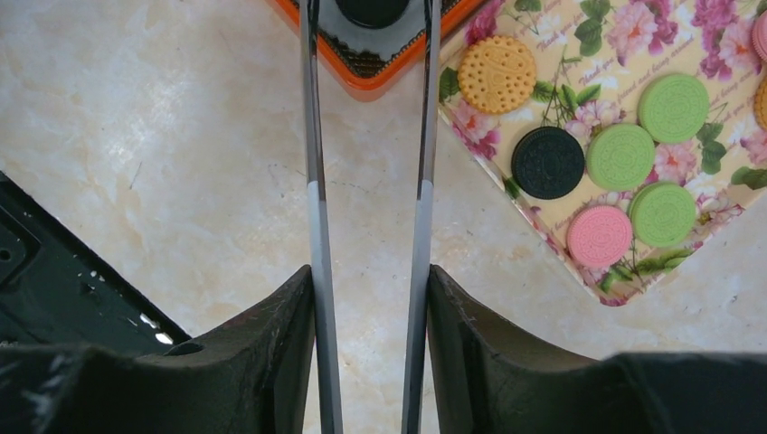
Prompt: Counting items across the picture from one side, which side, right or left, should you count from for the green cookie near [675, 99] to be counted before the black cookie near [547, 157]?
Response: Right.

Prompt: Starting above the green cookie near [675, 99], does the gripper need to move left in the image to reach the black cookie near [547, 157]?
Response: Yes.

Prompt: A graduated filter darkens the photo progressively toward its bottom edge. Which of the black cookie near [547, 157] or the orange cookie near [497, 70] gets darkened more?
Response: The black cookie.

